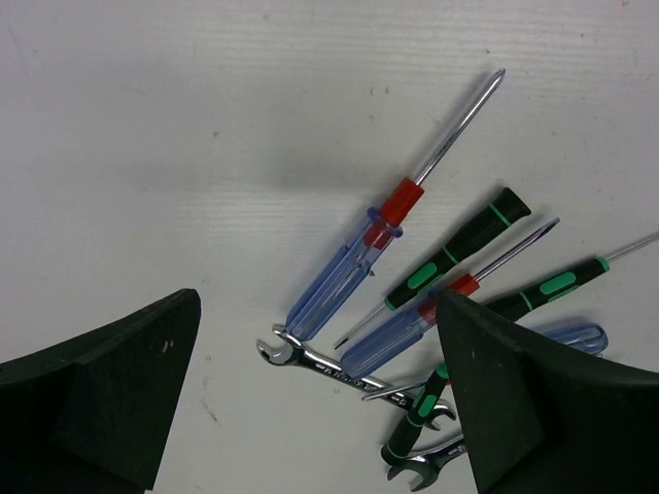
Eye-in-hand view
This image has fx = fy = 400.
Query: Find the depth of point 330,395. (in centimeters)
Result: 28.6 cm
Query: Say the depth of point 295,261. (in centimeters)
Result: 24.5 cm
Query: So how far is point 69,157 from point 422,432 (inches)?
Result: 11.6 in
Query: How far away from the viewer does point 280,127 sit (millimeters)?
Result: 215 mm
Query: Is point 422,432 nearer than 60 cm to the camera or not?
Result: yes
